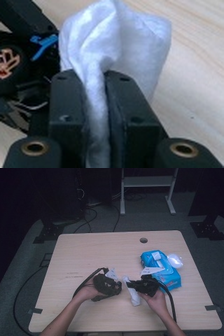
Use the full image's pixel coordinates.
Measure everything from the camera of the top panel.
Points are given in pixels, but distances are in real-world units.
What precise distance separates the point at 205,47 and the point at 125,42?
0.11 metres

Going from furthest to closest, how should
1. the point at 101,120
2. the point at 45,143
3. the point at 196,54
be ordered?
the point at 196,54 → the point at 101,120 → the point at 45,143

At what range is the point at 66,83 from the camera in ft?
0.30

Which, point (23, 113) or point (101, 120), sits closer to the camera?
point (101, 120)

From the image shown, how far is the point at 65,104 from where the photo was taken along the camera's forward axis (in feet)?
0.26

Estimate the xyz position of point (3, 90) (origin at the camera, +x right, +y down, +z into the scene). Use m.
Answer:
(-0.046, 0.003, 0.134)

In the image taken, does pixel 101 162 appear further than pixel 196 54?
No

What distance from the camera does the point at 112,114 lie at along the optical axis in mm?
85

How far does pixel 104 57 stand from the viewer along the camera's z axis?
9.9 centimetres

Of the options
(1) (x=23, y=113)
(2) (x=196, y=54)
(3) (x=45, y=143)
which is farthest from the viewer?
(2) (x=196, y=54)

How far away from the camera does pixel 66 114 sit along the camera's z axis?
75 millimetres

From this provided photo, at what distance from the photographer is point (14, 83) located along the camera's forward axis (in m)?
0.13

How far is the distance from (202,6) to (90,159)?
6.68 inches

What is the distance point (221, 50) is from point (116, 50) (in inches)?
4.71

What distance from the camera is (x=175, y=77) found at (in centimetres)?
19.7

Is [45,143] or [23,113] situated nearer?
[45,143]

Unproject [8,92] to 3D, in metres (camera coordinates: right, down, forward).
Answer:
(-0.044, 0.004, 0.135)

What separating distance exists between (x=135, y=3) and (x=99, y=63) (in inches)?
5.99

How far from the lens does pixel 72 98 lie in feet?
0.27

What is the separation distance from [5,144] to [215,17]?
6.04 inches

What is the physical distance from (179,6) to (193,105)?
0.08 meters

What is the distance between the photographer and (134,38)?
0.356ft

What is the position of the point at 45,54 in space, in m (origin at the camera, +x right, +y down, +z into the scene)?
(-0.030, -0.013, 0.142)
